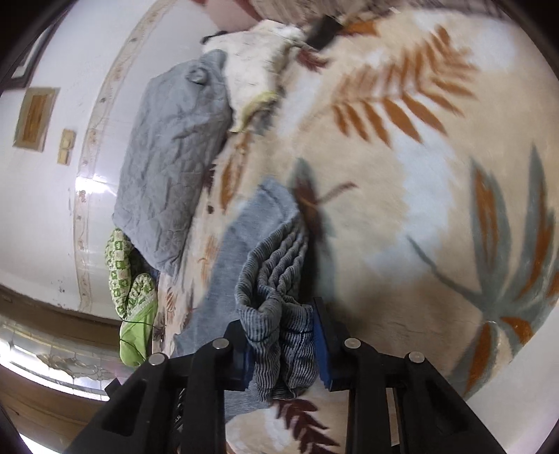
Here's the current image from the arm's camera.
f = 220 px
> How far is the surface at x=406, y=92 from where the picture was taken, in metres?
Its depth is about 0.115 metres.
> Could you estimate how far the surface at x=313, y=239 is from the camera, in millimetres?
Approximately 176 millimetres.
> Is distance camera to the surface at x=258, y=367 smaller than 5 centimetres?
No.
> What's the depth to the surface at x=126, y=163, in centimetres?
52.9 centimetres from the camera.
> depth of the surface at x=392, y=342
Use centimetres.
It's 10.6 centimetres away.
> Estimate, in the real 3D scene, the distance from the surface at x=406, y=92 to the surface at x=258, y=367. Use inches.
About 8.4 inches apart.
